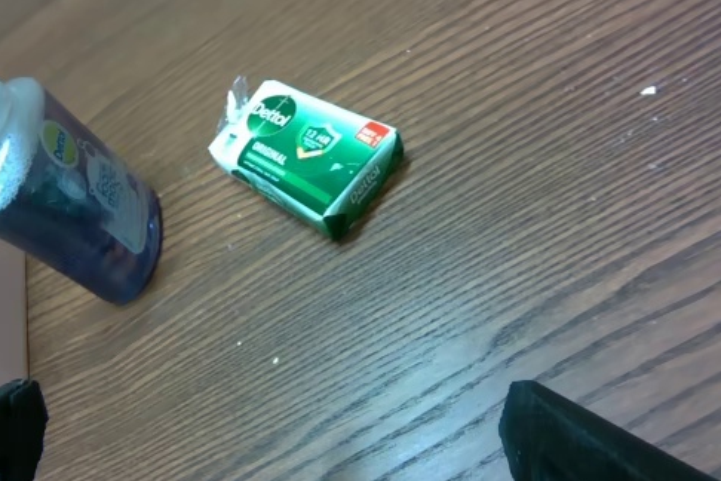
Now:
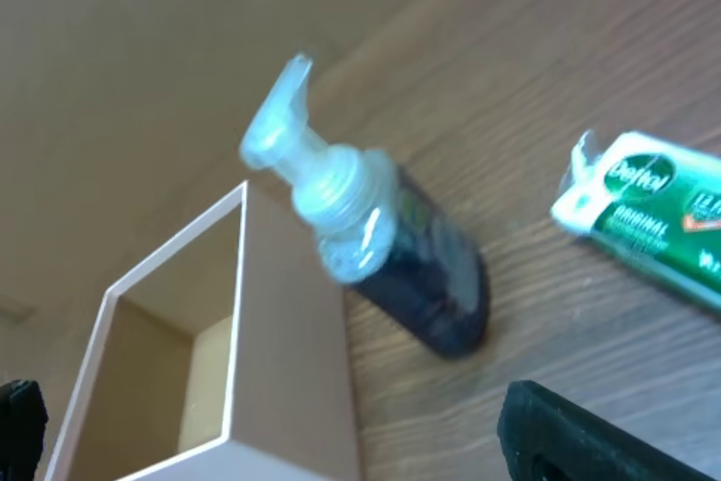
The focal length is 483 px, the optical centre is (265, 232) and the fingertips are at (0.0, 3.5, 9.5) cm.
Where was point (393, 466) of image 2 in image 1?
[65, 424]
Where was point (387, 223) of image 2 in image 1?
[21, 153]
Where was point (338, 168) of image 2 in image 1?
out of view
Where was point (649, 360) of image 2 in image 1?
[277, 277]
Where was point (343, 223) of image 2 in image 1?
out of view
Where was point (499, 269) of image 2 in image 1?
[172, 211]
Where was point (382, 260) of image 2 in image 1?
[11, 194]
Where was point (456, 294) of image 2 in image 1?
[119, 235]
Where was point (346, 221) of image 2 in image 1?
out of view
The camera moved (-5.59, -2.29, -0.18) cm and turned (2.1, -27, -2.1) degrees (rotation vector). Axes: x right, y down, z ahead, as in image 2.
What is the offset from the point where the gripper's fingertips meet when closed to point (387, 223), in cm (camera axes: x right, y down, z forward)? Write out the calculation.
Same point in image 1: (21, 153)
Lens distortion: small
With the camera's turn undone = (21, 153) rotated by (-2.1, 27, 2.1) degrees = (270, 175)
Shift in x = 270 - 387 = -117 px
Pixels from centre = 270 - 265 = 5 px
Depth = (focal length · move right - pixels from centre · move ahead) / shift = (483 · (-5.59) - 5 · (-0.18)) / (-117) = (-2699.97 - (-0.9)) / (-117) = -2699.07 / (-117) = 23.1 cm
Right of the camera = (x - centre x) · depth / focal length = (387 - 265) · 23.1 / 483 = 5.8 cm
Down from the camera = (y - centre y) · depth / focal length = (223 - 232) · 23.1 / 483 = -0.4 cm
Offset = (right, down, depth) - fingertips = (5.8, -0.4, 23.1) - (0.0, 3.5, 9.5) = (5.8, -3.9, 13.6) cm
Between the fingers? no
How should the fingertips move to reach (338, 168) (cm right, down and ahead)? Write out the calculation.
Same point in image 1: out of view, so can't triangulate
Estimated depth ≈ 22.5 cm
Right of the camera = (x - centre x) · depth / focal length = (338 - 265) · 22.5 / 483 = 3.4 cm
Down from the camera = (y - centre y) · depth / focal length = (168 - 232) · 22.5 / 483 = -3.0 cm
Offset = (right, down, depth) - fingertips = (3.4, -3.0, 22.5) - (0.0, 3.5, 9.5) = (3.4, -6.5, 13.0) cm
Between the fingers? no
